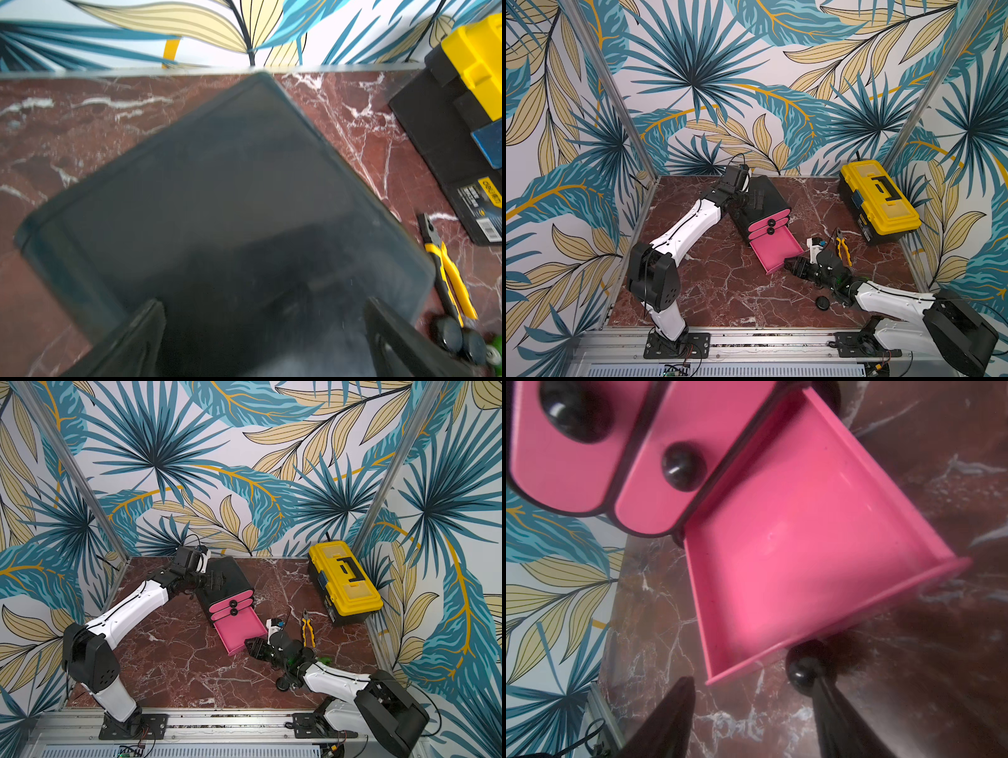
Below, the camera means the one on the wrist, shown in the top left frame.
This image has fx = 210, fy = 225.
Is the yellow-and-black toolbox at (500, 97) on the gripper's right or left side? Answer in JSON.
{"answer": "right"}

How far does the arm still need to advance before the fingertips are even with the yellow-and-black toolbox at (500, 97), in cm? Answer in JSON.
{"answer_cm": 26.8}

